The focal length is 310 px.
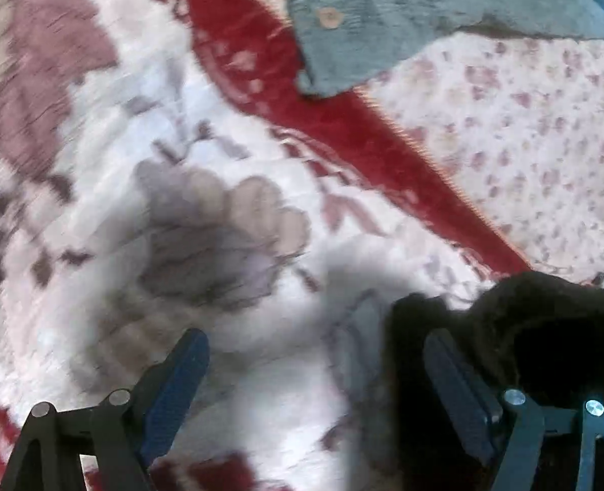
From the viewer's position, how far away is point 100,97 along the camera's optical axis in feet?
0.48

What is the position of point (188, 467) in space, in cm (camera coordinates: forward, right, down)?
(11.2, -5.5, 10.4)

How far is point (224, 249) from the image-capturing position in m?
0.19

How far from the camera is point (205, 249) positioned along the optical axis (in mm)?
181

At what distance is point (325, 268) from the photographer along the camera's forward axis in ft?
0.73

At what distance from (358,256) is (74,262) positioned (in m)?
0.20

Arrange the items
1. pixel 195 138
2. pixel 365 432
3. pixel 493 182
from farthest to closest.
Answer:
1. pixel 493 182
2. pixel 195 138
3. pixel 365 432

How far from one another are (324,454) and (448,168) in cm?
39.4

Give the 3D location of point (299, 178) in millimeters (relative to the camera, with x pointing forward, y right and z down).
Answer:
(272, -2, -60)

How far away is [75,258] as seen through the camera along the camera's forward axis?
0.13 m

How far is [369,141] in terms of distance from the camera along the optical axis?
0.36 m

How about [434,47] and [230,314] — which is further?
[434,47]

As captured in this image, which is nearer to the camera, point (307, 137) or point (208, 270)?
point (208, 270)

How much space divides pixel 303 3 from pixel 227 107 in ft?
0.50

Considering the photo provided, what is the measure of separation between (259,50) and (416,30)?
0.18 metres

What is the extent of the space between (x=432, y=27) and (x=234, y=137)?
266 millimetres

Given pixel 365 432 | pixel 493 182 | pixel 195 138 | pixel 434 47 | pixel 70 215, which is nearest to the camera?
pixel 70 215

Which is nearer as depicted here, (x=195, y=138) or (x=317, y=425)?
(x=317, y=425)

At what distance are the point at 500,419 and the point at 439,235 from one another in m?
0.34

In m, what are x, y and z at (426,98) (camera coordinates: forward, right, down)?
(0.351, 0.160, -0.192)

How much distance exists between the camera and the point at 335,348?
0.19 m

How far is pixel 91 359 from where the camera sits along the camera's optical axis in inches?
4.65

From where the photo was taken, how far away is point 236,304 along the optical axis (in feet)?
0.56
